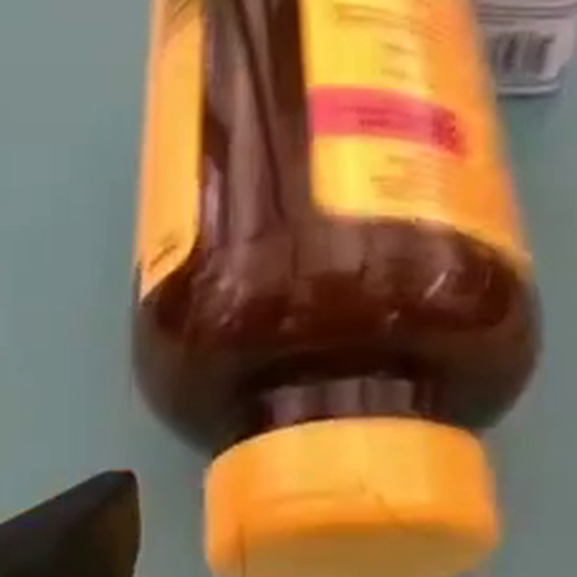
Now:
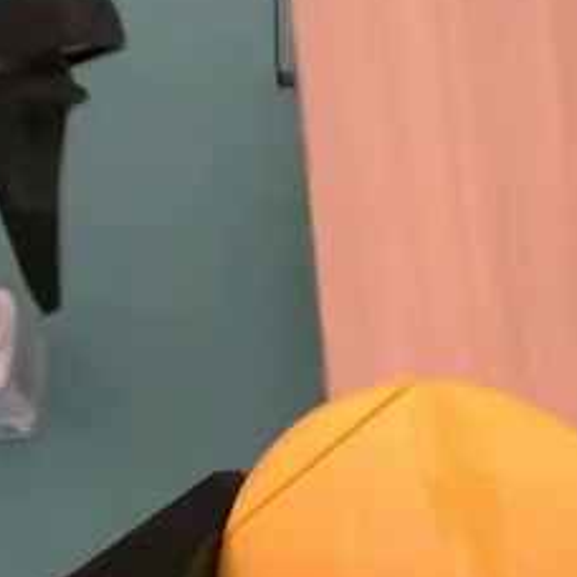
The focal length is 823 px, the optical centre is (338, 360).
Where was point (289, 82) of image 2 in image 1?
out of view
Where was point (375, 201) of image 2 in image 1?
out of view
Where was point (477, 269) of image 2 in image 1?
out of view
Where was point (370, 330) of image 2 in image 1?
out of view
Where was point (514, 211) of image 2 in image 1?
out of view
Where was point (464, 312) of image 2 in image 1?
out of view
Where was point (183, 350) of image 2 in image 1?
out of view
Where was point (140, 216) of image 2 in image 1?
out of view
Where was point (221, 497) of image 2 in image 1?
on the gripper
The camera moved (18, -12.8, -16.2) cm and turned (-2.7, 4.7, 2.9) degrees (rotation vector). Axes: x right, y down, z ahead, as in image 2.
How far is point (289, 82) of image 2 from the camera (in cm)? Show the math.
Same point in image 1: out of view, so can't triangulate
Depth ≈ 48.5 cm
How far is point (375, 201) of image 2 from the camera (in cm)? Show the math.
Same point in image 1: out of view, so can't triangulate
Depth ≈ 28.0 cm
